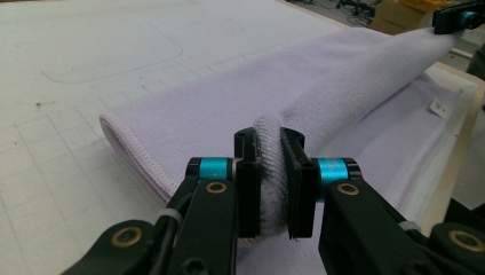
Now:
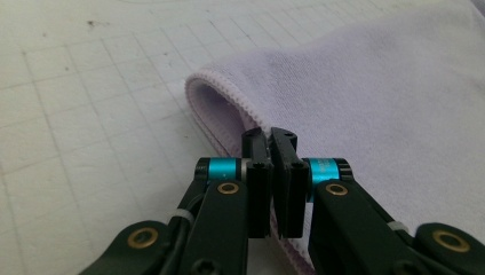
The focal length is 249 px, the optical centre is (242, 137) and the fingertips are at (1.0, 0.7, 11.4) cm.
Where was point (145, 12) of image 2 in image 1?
[86, 88]
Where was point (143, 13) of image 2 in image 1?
[84, 89]
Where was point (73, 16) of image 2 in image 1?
[23, 101]
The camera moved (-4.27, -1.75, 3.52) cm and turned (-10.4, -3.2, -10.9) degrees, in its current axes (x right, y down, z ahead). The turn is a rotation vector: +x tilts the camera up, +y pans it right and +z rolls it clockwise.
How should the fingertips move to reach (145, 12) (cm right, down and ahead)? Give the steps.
In image 1: (86, 88)
Lens distortion: small
With the camera's turn undone = (86, 88) rotated by (10.4, 3.2, 10.9) degrees = (112, 12)
Shift in x = 112 - 145 = -33 px
Pixels from centre = 112 - 242 = -130 px
Depth = (focal length · move right - pixels from centre · move ahead) / shift = (249 · (-4.27) - (-130) · 3.52) / (-33) = (-1063.23 - (-457.6)) / (-33) = -605.63 / (-33) = 18.4 cm
Right of the camera = (x - centre x) · depth / focal length = (145 - 242) · 18.4 / 249 = -7.2 cm
Down from the camera = (y - centre y) · depth / focal length = (12 - 137) · 18.4 / 249 = -9.2 cm
From the fingertips = (right, down, depth) - fingertips = (-7.2, -9.2, 18.4) - (1.0, 0.7, 11.4) = (-8.2, -9.9, 7.0) cm
If I closed now, would that point be between the fingertips? no
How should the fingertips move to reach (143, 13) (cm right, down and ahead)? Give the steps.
In image 1: (84, 89)
Lens distortion: small
With the camera's turn undone = (84, 89) rotated by (10.4, 3.2, 10.9) degrees = (110, 13)
Shift in x = 110 - 143 = -33 px
Pixels from centre = 110 - 242 = -132 px
Depth = (focal length · move right - pixels from centre · move ahead) / shift = (249 · (-4.27) - (-132) · 3.52) / (-33) = (-1063.23 - (-464.64)) / (-33) = -598.59 / (-33) = 18.1 cm
Right of the camera = (x - centre x) · depth / focal length = (143 - 242) · 18.1 / 249 = -7.2 cm
Down from the camera = (y - centre y) · depth / focal length = (13 - 137) · 18.1 / 249 = -9.0 cm
From the fingertips = (right, down, depth) - fingertips = (-7.2, -9.0, 18.1) - (1.0, 0.7, 11.4) = (-8.2, -9.7, 6.7) cm
If I closed now, would that point be between the fingertips? no
